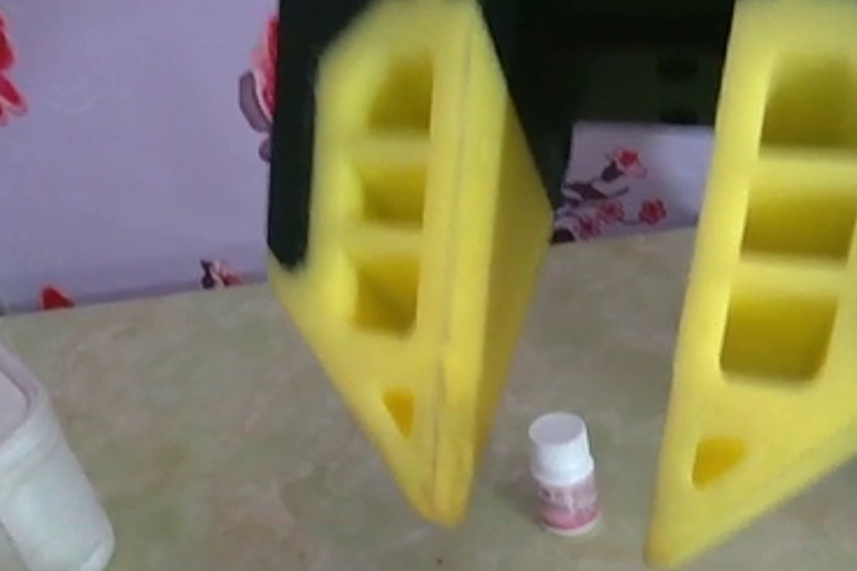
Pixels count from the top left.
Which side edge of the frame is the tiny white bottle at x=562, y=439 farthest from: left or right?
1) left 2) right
1) left
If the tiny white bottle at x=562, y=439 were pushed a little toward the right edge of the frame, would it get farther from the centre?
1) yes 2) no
1) yes
